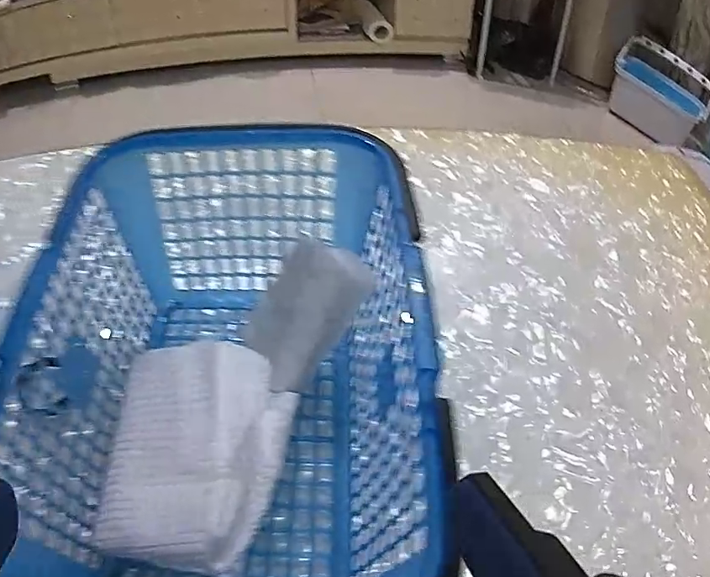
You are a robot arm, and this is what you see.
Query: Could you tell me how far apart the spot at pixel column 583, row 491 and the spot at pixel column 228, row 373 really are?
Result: About 237 millimeters.
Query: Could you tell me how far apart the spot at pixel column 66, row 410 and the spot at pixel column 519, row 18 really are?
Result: About 2002 millimeters.
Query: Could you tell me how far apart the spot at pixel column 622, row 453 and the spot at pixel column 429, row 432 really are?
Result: About 225 millimeters.
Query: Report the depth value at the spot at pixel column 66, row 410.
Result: Approximately 218 millimeters.
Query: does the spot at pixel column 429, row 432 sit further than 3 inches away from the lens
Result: Yes.
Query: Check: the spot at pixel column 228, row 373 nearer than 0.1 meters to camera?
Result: No.
